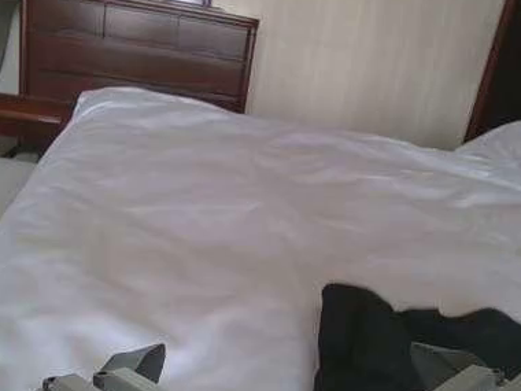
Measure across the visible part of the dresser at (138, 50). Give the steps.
Real span ≈ 113.4 cm
Edges: (21, 37), (250, 63)
Apparent span = √((250 - 21)² + (63 - 37)²) = 230 px
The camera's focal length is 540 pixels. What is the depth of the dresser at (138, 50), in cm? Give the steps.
Depth = focal length · real span / apparent span = 540 · 113.4 / 230 = 266.2 cm
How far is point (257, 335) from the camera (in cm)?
40.6
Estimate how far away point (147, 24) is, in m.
2.68
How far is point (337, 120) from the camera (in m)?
3.49
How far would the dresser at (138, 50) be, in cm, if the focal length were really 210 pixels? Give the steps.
Depth = focal length · real span / apparent span = 210 · 113.4 / 230 = 103.5 cm
